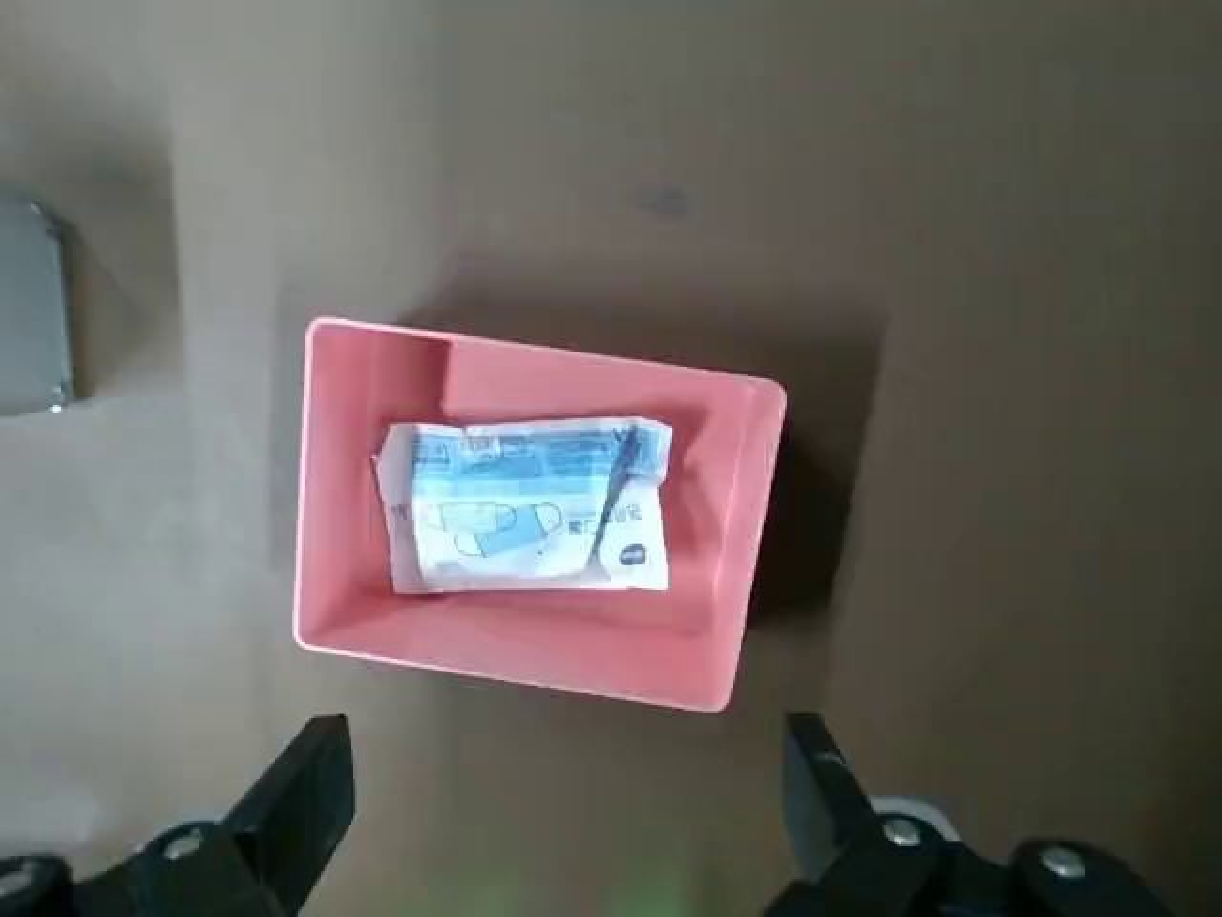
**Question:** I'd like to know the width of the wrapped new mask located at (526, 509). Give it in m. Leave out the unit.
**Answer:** 0.138

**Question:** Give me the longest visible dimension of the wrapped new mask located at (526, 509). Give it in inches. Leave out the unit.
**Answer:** 8.8

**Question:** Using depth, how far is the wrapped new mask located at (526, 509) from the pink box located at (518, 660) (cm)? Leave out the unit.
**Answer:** 11.5

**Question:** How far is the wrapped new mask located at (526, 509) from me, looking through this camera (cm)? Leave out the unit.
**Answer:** 58.4

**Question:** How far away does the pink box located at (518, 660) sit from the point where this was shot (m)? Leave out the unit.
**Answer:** 0.555

